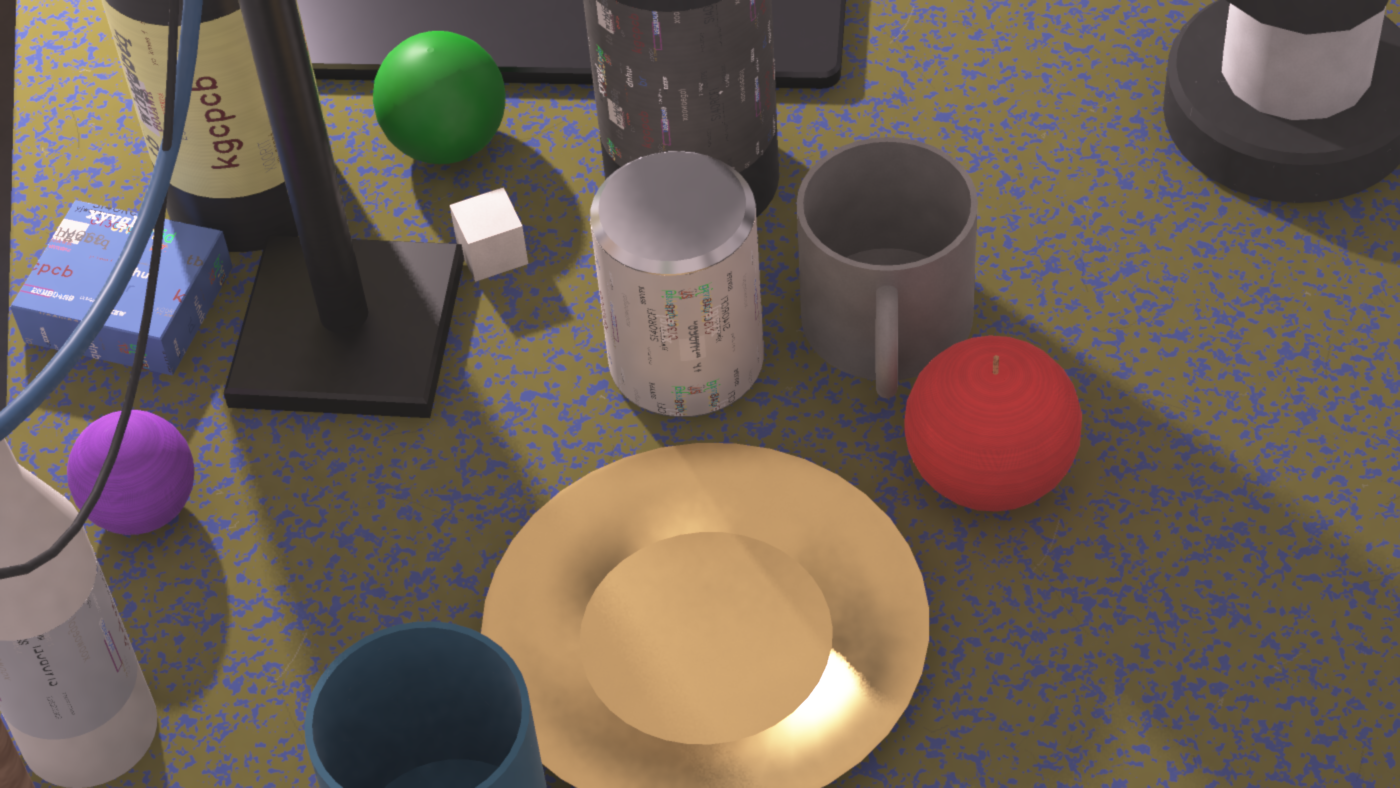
the plate seen at (710,622) depth estimate ... 3.9 ft.
real distance the plate seen at (710,622) to the ball seen at (136,475) ... 0.9 ft.
dist the mug seen at (886,226) to the spot at (318,646) ... 1.1 ft.
the spot at (716,225)–the spot at (1110,115) distance ... 0.9 ft.
lens-to-spot at (38,648) distance ... 3.5 ft.
dist the spot at (612,57) to the spot at (38,648) ... 1.3 ft.
